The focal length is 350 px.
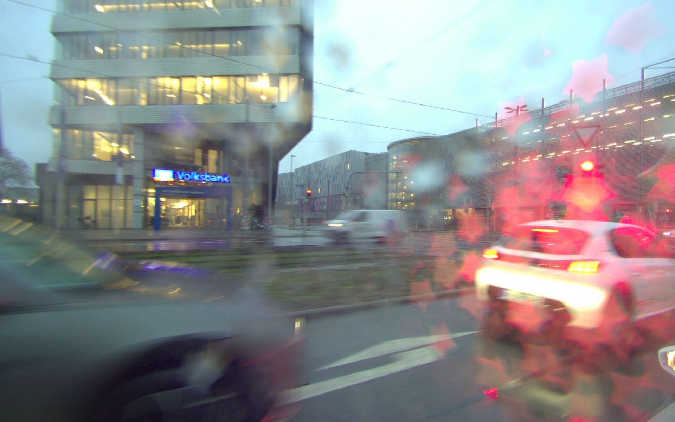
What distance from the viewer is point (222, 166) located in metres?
34.1

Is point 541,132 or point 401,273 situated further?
point 541,132

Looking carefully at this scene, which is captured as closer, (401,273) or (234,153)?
(401,273)

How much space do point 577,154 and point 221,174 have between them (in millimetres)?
29717

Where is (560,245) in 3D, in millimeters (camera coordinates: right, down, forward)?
(2742, 388, 4304)

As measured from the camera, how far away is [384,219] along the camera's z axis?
20.3 meters

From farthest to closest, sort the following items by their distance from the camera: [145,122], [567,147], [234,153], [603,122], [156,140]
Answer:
1. [234,153]
2. [156,140]
3. [145,122]
4. [567,147]
5. [603,122]

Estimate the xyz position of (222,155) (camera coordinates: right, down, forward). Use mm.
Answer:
(-11552, -5448, 33941)

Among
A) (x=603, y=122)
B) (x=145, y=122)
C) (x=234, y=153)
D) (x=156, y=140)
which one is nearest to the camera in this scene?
(x=603, y=122)

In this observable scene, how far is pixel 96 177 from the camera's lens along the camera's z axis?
101 ft

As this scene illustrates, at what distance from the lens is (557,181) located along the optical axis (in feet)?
38.7

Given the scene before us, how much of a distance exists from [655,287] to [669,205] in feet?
217

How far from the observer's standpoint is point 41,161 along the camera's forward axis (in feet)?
102

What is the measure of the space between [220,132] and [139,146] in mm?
6565

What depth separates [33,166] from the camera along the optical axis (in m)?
31.0

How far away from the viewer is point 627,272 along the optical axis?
4249mm

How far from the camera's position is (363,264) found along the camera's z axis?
9.45 meters

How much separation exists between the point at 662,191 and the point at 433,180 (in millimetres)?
41730

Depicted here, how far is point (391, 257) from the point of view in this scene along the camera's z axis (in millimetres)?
11240

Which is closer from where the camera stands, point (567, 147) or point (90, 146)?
point (567, 147)

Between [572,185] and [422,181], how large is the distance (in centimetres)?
2533

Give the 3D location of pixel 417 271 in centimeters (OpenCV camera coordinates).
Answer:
(186, 134, 836)

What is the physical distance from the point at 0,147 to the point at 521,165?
7804 cm
